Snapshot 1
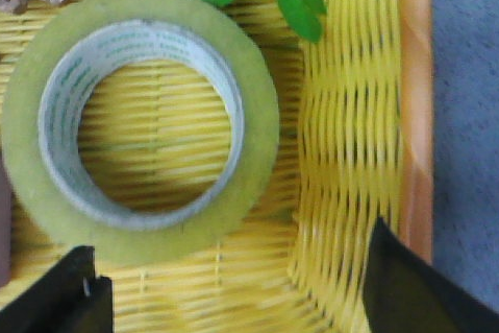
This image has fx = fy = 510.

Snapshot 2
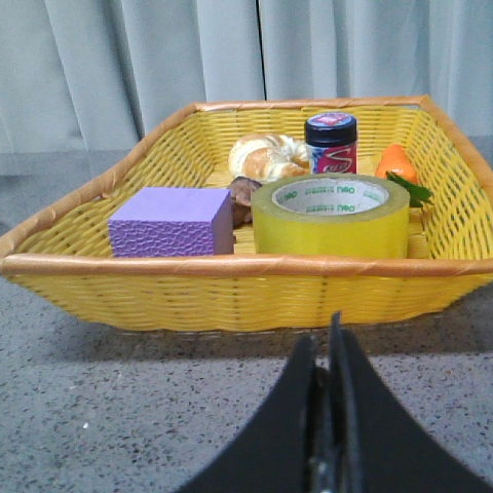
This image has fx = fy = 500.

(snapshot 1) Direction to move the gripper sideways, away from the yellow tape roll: right.
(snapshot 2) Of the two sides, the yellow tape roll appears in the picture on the right.
